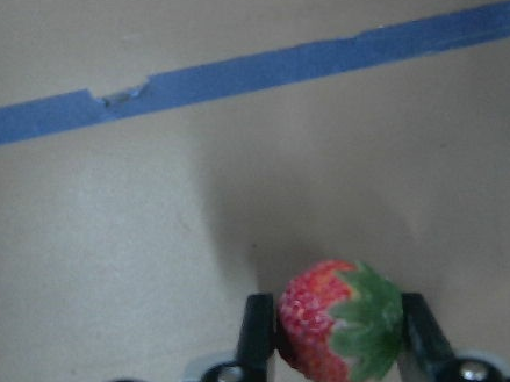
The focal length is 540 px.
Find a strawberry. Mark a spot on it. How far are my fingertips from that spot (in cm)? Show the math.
Where the fingertips would meet: pixel (334, 327), depth ≈ 16.0 cm
Strawberry: pixel (339, 310), depth ≈ 13.2 cm
Ahead = object depth − fingertip depth = 13.2 − 16.0 = -2.8 cm
Right of the fingertips ≈ -0.1 cm
Down from the fingertips ≈ -1.4 cm
Distance = √(ahead² + right² + down²) = √((-2.8)² + (-0.1)² + (-1.4)²) = 3.1 cm
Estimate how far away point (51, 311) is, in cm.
15.6
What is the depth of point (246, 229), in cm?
15.5
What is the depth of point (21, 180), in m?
0.149
